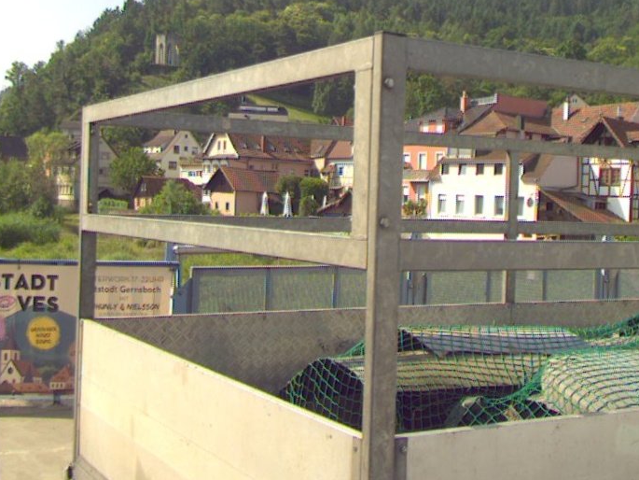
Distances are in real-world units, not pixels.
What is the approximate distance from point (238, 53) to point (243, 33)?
0.29 ft

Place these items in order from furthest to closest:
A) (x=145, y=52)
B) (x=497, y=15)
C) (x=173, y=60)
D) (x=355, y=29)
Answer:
(x=145, y=52)
(x=173, y=60)
(x=497, y=15)
(x=355, y=29)

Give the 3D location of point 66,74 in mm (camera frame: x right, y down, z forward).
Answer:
(-897, -564, 3164)

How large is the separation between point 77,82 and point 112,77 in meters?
0.36

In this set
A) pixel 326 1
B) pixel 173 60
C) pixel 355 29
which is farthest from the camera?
pixel 173 60

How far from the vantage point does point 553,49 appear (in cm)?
198

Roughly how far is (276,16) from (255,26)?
0.28 ft

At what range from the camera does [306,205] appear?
5.85ft

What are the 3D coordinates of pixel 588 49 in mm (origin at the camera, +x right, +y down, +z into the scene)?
(594, -412, 2080)

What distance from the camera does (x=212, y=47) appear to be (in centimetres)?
225

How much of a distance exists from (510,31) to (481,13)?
9 cm

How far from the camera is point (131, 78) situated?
270 centimetres

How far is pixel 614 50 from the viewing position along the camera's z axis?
6.87ft

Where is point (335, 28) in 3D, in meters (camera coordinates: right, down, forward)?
(0.03, -0.36, 1.63)

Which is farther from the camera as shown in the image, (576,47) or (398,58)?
(576,47)

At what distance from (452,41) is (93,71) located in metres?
1.51

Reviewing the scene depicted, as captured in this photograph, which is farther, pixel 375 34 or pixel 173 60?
pixel 173 60

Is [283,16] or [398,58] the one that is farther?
[283,16]

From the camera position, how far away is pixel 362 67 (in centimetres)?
159

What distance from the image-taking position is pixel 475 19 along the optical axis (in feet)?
5.99

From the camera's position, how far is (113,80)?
2.85 metres

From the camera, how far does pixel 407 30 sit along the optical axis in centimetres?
174

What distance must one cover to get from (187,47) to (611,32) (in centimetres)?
101
